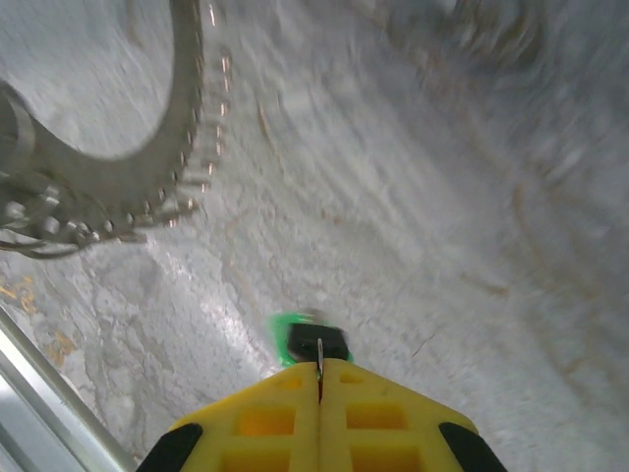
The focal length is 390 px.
Of the spot at column 592, row 426 and the spot at column 118, row 406, is the latter farther from the camera? True or false?
true

So how far away from us is the spot at column 266, row 105 in this picture?
I'd say 7.9in.

how far between the spot at column 592, row 426 and the spot at column 439, row 68
I get 7.1in.

What's the camera's distance to the spot at column 287, row 281?
7.7in from the camera.

What depth does the camera see the spot at column 493, row 217 at?
It's 7.2in away.

